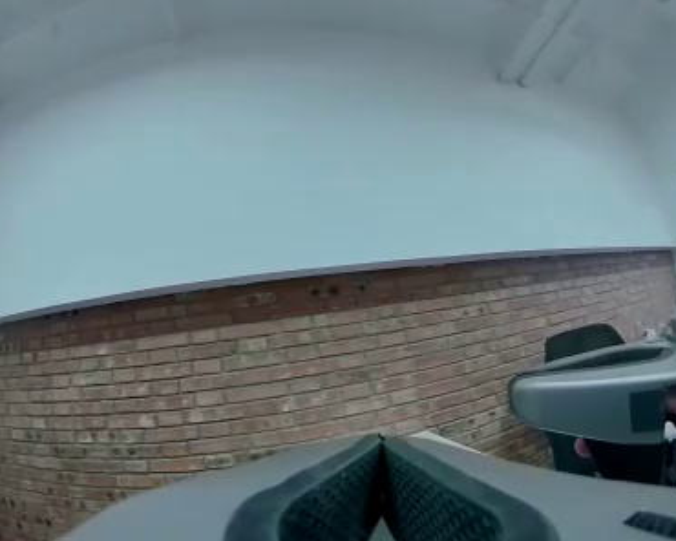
The spot at (455, 366) is at a depth of one thousand twenty-four millimetres.
distance from the spot at (192, 271) to the spot at (455, 366) is roughly one thousand seventy-three millimetres
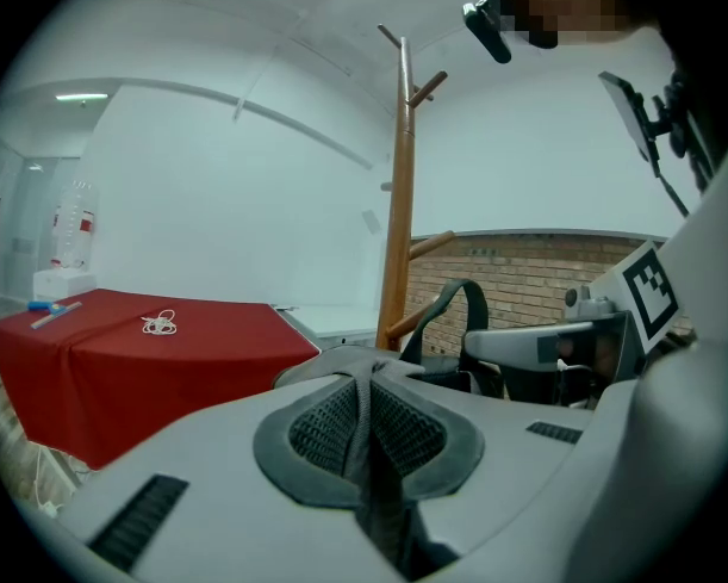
The spot at (486, 237) is at a depth of one thousand seventy millimetres.
distance from the spot at (435, 140) to the spot at (257, 290) is roughly one thousand eight hundred thirty-three millimetres
